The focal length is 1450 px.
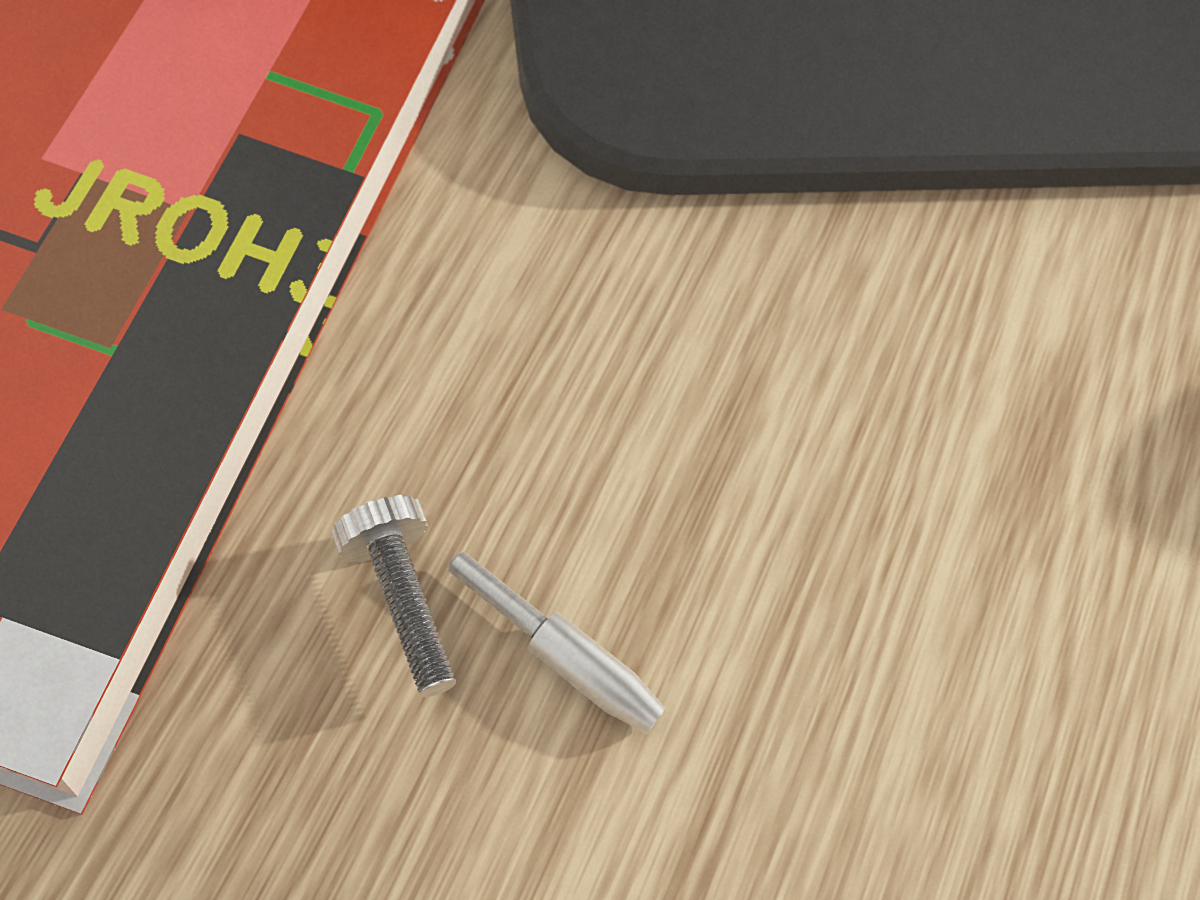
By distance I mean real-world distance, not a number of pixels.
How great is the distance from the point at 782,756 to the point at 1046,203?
0.406 ft

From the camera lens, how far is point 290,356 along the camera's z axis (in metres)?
0.239

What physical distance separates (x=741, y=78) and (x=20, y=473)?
145mm

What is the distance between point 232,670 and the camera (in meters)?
0.220

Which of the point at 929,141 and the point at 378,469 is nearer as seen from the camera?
the point at 378,469

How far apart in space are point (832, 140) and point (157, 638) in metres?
0.147

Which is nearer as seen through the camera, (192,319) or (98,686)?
(98,686)

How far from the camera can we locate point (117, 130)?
238mm

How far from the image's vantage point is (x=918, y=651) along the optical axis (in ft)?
0.772

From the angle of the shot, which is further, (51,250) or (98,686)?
(51,250)

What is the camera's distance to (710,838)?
0.714ft

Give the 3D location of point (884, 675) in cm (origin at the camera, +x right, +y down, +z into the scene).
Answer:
(4.6, 3.6, 23.3)

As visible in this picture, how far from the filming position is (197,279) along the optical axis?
0.228 m

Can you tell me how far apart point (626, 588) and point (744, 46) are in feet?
0.358

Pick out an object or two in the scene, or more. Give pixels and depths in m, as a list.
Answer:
- bolt (389, 556): 0.220 m

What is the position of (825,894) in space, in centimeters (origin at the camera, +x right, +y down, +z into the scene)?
(3.4, 6.6, 21.6)

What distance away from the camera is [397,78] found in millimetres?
250

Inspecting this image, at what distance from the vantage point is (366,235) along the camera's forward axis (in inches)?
10.06
